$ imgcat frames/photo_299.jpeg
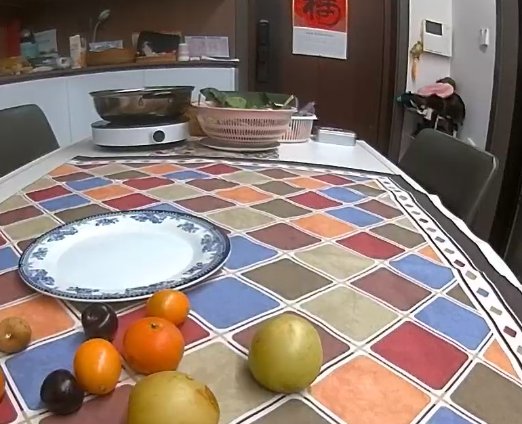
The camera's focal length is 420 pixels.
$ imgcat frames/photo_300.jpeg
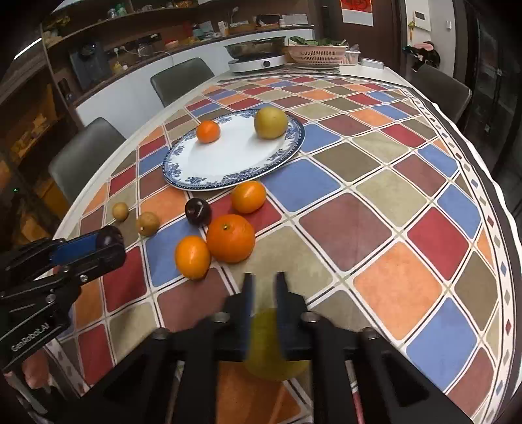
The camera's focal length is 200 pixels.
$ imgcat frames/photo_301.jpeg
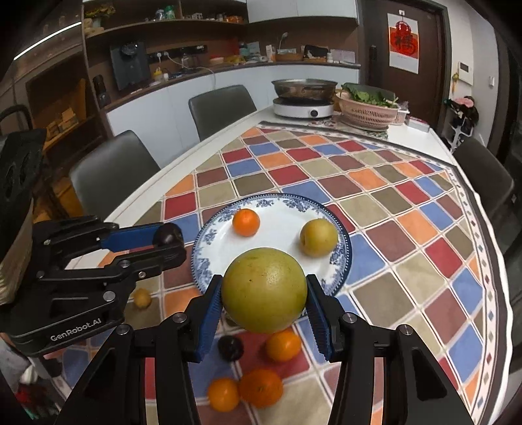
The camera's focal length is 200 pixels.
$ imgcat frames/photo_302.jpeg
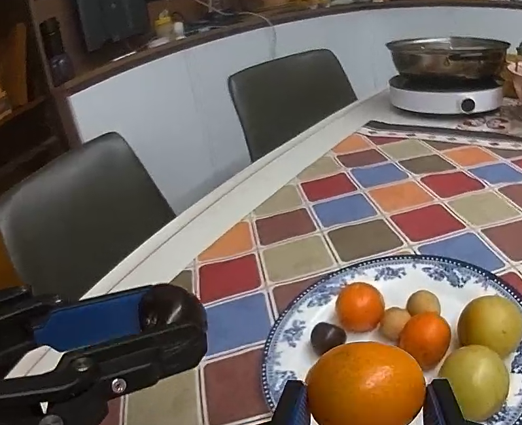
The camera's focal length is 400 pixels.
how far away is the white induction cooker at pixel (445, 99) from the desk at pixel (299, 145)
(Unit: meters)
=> 0.29 meters.
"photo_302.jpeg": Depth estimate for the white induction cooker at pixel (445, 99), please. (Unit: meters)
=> 0.69 meters.
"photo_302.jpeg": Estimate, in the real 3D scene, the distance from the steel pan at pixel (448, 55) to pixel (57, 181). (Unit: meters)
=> 0.83 meters.
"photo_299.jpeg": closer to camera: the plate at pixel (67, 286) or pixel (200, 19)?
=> The plate at pixel (67, 286).
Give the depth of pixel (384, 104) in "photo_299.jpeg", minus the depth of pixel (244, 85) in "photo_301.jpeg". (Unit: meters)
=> 1.16 meters.
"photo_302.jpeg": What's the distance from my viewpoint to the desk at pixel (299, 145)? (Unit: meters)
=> 0.74 meters.
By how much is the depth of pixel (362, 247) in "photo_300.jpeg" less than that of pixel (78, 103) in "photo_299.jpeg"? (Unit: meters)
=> 1.88 meters.
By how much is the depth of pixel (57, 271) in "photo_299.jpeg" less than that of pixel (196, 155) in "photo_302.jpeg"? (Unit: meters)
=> 0.87 meters.
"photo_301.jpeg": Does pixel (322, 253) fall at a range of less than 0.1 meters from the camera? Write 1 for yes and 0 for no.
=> 0
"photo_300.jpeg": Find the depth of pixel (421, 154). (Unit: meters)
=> 0.22 meters.
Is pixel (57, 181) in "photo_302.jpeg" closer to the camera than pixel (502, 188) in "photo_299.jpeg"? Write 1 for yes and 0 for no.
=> 1
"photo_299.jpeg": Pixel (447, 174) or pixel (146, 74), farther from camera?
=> Pixel (146, 74).
